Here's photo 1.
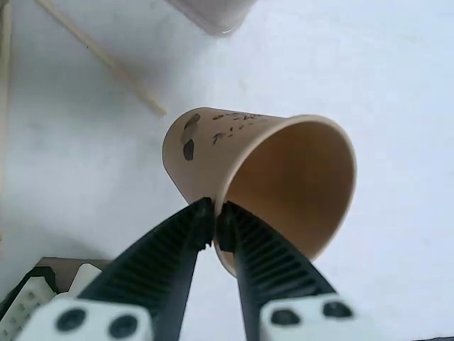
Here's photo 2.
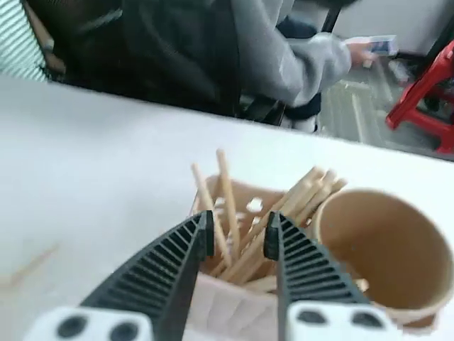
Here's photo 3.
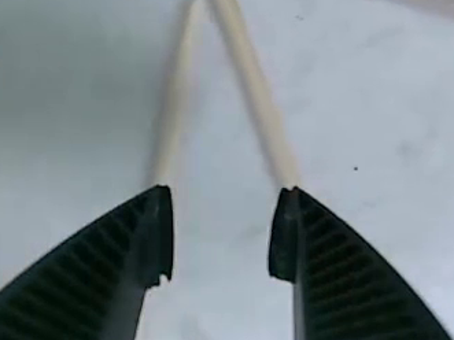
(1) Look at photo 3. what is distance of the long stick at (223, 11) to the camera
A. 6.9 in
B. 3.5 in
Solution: A
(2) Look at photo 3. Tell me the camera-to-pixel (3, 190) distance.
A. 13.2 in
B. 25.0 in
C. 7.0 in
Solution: C
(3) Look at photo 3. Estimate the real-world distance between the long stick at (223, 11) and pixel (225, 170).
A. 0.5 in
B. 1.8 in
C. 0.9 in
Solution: B
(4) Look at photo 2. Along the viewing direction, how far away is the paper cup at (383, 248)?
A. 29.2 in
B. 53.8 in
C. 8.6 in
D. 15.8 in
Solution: C
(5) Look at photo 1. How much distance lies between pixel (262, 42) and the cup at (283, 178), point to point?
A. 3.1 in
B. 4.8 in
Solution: B
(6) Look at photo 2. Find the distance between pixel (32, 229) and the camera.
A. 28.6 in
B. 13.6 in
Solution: B
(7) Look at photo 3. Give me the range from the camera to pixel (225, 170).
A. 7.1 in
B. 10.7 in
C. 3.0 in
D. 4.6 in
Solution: A
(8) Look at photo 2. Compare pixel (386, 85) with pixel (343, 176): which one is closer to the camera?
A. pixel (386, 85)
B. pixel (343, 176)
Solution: B
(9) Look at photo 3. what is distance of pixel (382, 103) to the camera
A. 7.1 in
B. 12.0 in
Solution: A
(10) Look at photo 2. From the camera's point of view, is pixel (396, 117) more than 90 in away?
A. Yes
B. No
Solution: B
